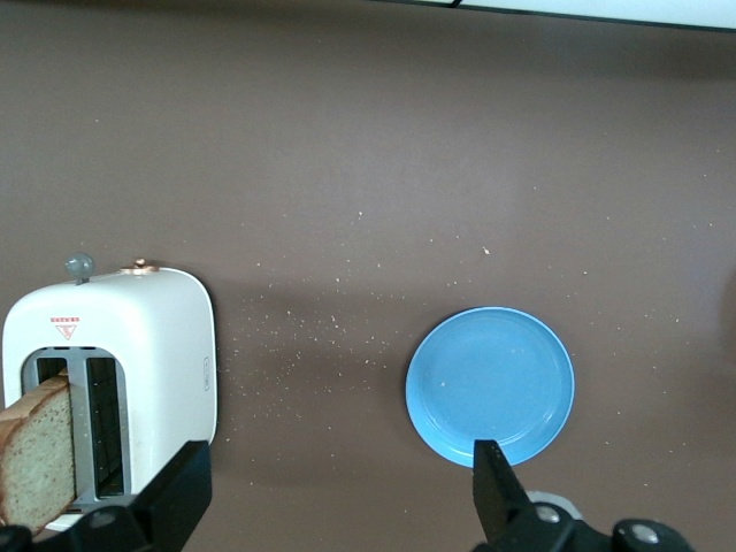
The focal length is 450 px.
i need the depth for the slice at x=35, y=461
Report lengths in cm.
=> That's 34.0 centimeters.
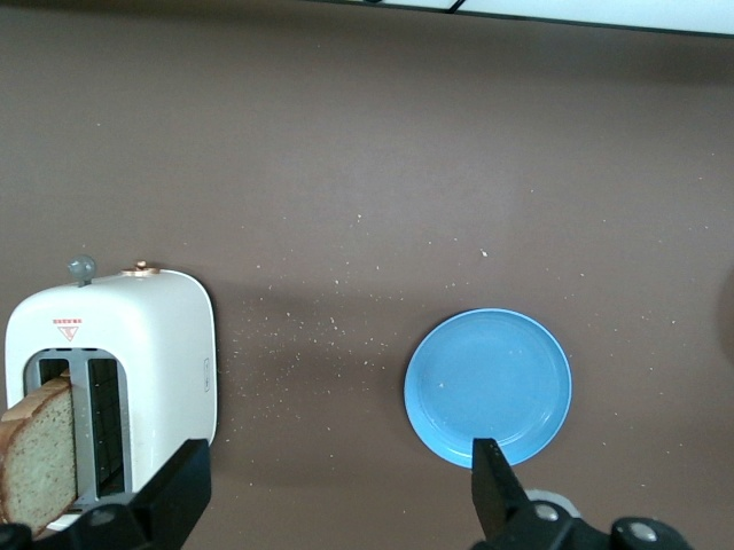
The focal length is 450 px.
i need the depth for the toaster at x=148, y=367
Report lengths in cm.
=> That's 38.0 centimeters.
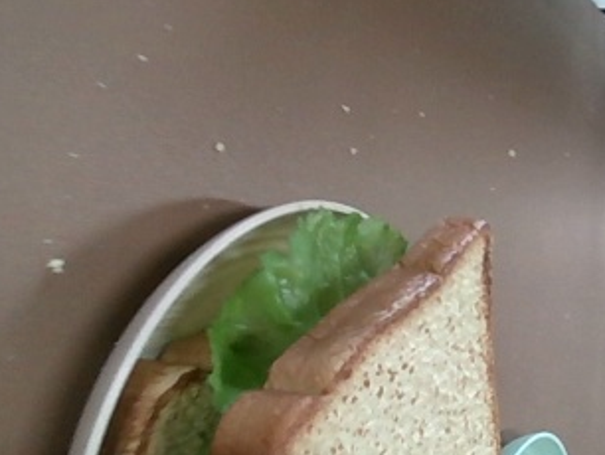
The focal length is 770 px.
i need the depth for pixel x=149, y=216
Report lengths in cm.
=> That's 25.1 centimeters.
